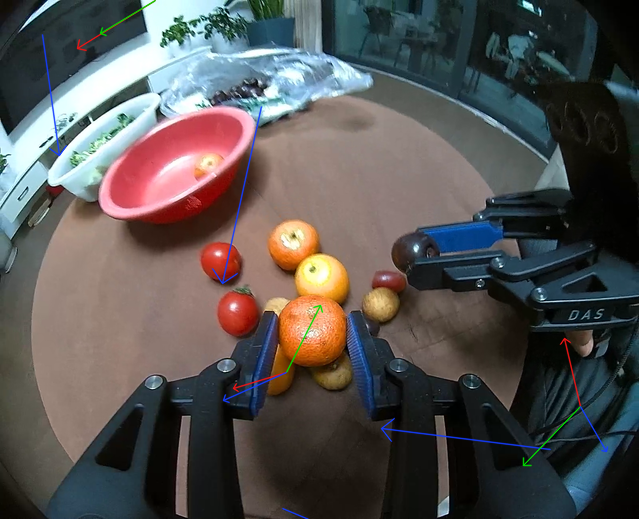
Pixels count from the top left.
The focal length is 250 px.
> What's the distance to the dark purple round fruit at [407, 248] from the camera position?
About 13.1 cm
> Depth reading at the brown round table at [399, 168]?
About 27.7 cm
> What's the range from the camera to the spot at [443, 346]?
About 16.7 cm
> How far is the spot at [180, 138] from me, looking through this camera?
About 28.1 cm
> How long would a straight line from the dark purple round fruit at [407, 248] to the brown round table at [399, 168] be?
About 18.8 cm
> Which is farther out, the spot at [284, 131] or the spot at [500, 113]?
The spot at [500, 113]
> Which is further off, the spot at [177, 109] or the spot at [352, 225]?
The spot at [177, 109]
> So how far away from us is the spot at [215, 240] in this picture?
About 22.7 cm
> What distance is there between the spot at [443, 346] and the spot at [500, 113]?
About 229.3 cm
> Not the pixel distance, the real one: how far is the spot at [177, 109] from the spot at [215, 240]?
About 23.8 cm
